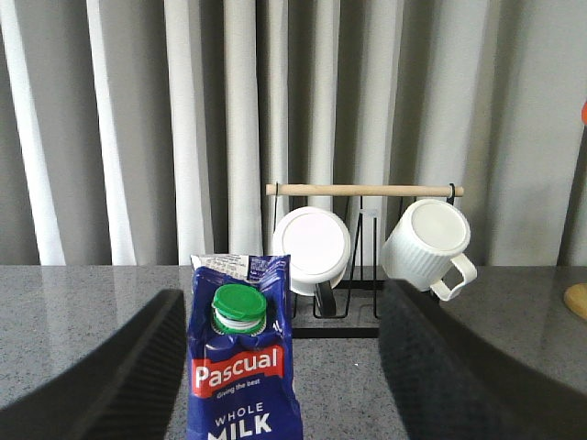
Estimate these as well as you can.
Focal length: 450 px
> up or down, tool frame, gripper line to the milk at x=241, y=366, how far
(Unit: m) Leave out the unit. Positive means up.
-0.097
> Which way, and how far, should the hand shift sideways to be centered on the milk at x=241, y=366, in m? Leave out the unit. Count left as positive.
0.026
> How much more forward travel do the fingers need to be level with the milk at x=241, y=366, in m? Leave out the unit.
0.101
